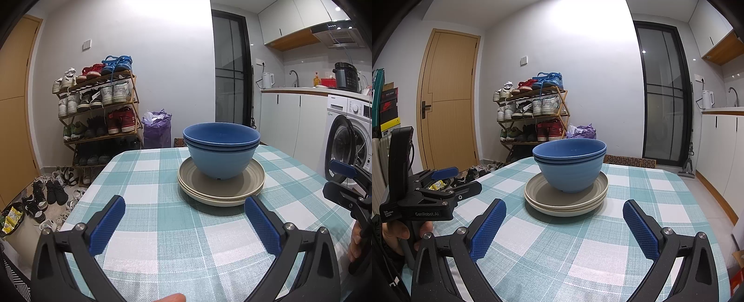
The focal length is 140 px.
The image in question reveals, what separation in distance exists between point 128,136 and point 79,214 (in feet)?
3.213

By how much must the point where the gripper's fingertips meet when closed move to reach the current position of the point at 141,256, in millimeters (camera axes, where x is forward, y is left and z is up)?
(23, 59, -105)

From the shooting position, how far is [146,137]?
898 millimetres

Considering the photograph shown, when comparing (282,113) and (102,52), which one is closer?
(102,52)

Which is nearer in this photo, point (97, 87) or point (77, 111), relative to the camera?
point (77, 111)

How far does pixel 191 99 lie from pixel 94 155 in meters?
0.920

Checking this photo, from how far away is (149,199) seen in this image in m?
0.280

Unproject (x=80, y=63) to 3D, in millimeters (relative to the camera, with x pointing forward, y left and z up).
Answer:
(874, 1008, 876)

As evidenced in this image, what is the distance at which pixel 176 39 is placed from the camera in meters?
0.933

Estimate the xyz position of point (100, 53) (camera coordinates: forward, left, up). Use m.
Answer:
(0.883, 0.766, 0.915)

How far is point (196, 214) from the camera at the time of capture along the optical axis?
23.7 centimetres

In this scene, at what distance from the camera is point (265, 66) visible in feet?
5.287

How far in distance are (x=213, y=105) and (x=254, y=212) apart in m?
1.198

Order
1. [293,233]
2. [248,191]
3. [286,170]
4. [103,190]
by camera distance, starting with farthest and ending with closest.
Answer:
[286,170], [103,190], [248,191], [293,233]

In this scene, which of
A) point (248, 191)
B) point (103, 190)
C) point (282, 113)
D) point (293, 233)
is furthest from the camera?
point (282, 113)

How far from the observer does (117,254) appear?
148mm

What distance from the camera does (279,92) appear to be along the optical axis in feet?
4.561

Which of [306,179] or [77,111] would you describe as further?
[77,111]

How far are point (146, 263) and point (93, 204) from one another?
7.08 inches

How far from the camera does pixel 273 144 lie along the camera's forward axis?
1664 millimetres

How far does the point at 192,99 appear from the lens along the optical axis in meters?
1.137

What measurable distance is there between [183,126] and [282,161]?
35.36 inches

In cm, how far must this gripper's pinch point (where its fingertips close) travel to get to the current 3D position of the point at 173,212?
13.4

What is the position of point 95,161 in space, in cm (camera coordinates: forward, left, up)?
(92.6, 67.9, -4.9)

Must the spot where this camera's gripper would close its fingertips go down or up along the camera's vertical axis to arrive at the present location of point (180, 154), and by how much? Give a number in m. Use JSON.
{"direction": "up", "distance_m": 0.036}

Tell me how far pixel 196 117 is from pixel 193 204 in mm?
1021

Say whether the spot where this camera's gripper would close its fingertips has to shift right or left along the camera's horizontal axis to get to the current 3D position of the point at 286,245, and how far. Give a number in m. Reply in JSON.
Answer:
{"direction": "right", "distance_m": 0.051}
